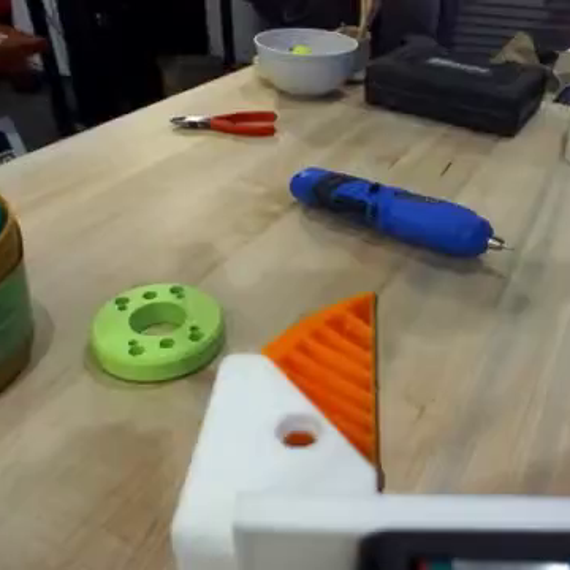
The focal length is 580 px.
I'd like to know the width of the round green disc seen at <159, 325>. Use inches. 3.3 in
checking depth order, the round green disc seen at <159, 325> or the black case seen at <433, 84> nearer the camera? the round green disc
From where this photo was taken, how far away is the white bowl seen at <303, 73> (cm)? 80.6 cm
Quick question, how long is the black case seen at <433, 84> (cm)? 24.7 cm
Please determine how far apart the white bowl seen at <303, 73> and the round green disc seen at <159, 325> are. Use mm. 509 mm
